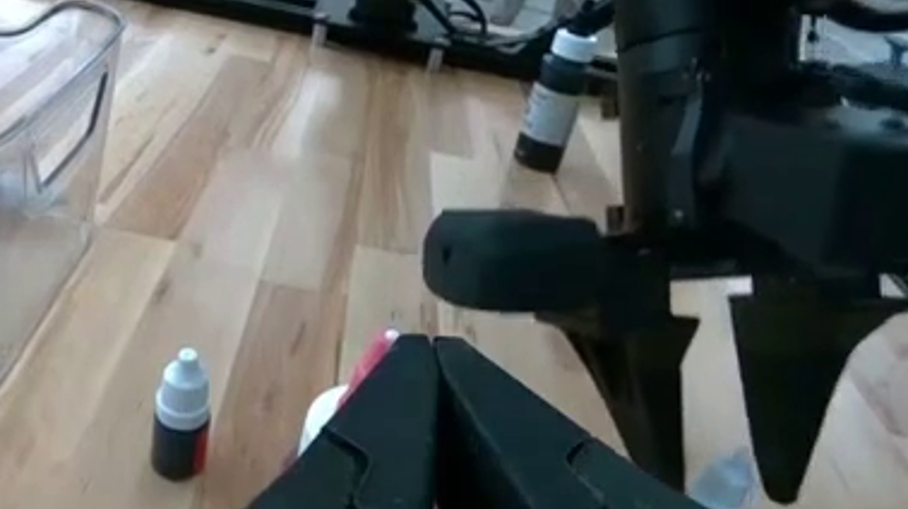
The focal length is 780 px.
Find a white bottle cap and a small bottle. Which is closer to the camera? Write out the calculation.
White bottle cap: at (186, 382), depth ≈ 25.4 cm
Small bottle: at (565, 66), depth ≈ 52.3 cm
Comparison: 25.4 < 52.3
Closer: white bottle cap
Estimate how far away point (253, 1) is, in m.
0.724
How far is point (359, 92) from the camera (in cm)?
62.3
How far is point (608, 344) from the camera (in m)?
0.250
